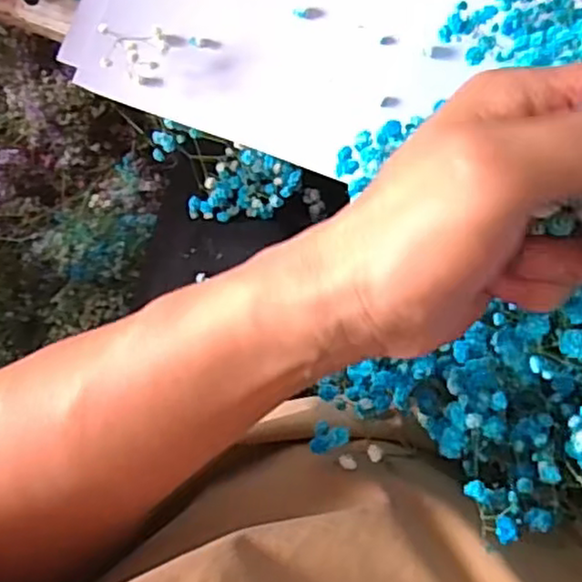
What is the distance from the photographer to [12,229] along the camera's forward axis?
3.337 ft

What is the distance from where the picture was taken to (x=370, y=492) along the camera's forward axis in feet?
0.989

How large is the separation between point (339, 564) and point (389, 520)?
3.2cm

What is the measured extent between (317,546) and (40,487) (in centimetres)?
10.5

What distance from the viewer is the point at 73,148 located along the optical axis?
100.5 centimetres

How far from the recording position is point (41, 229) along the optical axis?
1014 millimetres

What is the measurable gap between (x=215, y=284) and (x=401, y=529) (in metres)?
0.127

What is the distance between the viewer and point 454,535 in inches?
11.43

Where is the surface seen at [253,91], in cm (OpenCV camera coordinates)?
(-2.5, -13.1, 43.5)

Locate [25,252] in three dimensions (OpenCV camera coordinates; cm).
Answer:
(-41.1, -6.1, 102.7)

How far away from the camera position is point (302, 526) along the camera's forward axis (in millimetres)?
277

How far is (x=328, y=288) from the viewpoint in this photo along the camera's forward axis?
0.218m

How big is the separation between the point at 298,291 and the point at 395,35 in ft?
0.947

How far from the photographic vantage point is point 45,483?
0.249 m

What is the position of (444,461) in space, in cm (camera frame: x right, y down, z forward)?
(6.8, 7.5, 32.7)

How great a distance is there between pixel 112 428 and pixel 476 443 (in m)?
0.167

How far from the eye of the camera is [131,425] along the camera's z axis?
0.249 meters

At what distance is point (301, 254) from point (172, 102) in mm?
241
